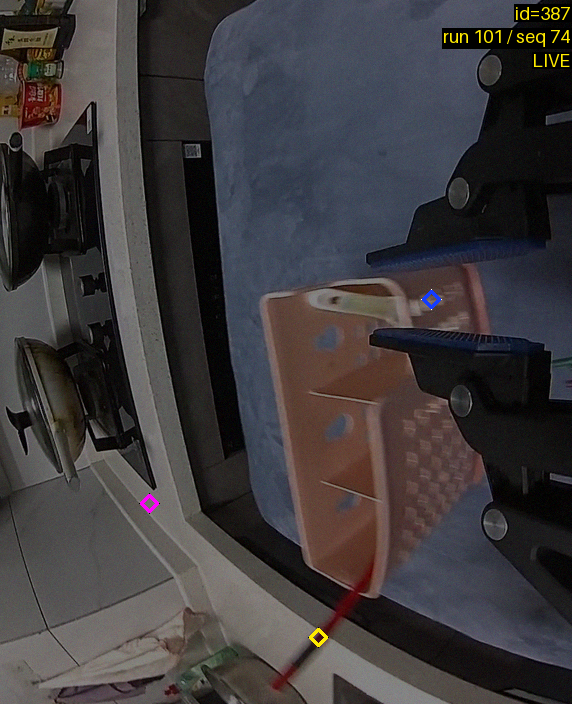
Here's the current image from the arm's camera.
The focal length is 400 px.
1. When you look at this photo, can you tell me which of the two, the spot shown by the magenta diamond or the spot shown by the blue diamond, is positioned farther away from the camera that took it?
the spot shown by the magenta diamond
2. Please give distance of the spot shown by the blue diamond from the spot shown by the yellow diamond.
~0.211 metres
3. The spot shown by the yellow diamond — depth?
~0.197 metres
